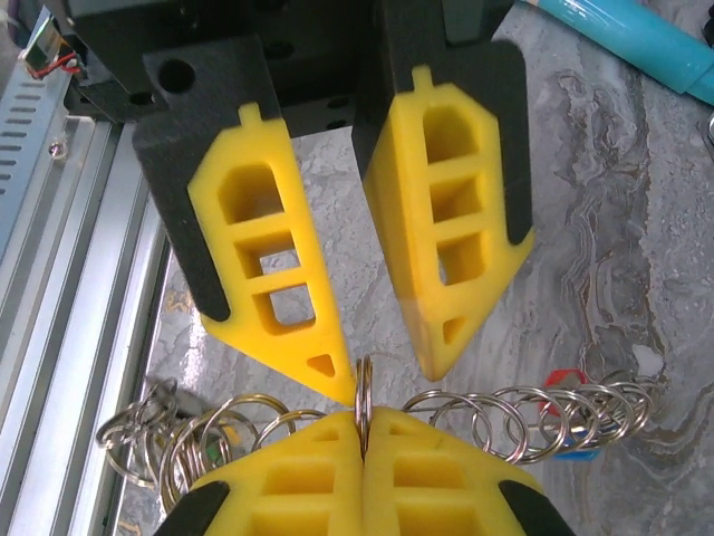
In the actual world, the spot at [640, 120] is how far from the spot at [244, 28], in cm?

Roughly 34.4cm in a straight line.

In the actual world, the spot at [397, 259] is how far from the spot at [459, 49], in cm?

Roughly 4.5cm in a straight line.

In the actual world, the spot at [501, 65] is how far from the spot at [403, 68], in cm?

Roughly 1.9cm in a straight line.

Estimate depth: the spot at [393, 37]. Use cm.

I'd estimate 7.7cm.

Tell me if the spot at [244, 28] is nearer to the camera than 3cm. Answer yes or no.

no

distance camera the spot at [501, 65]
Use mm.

The camera is 82mm from the spot at [501, 65].

